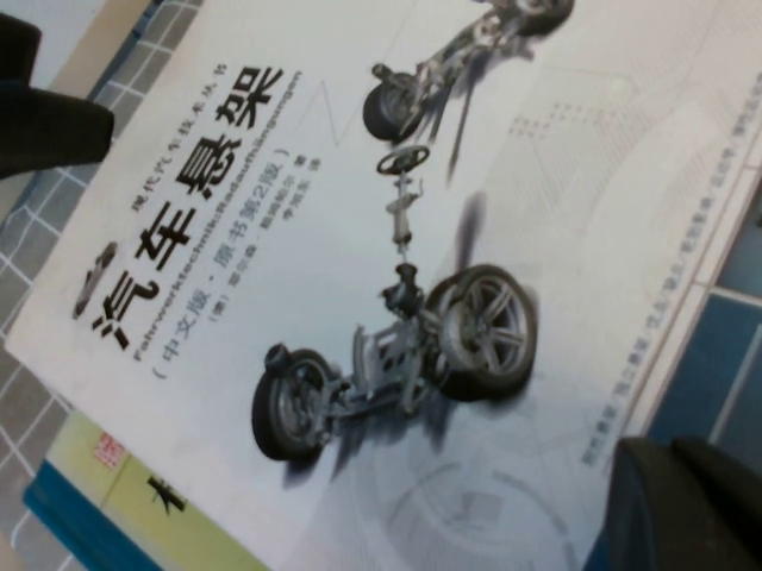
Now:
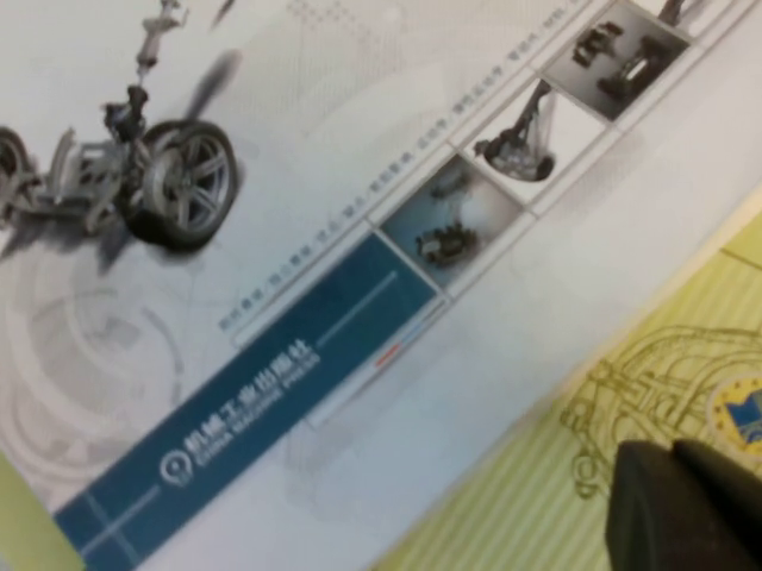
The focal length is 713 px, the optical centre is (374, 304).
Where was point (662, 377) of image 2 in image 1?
out of view
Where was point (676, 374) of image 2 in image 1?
out of view
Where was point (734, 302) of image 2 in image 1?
out of view
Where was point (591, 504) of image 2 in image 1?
out of view
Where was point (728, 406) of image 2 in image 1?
out of view
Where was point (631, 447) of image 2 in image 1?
on the gripper
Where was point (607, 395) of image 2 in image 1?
out of view
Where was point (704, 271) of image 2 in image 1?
out of view
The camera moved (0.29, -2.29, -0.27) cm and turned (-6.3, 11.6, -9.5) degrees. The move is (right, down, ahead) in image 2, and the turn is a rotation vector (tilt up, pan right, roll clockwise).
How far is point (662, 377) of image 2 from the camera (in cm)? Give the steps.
Same point in image 1: out of view, so can't triangulate
Depth by eye ≈ 15.3 cm
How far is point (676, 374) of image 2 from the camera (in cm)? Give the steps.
Same point in image 1: out of view, so can't triangulate
Depth by eye ≈ 15.3 cm
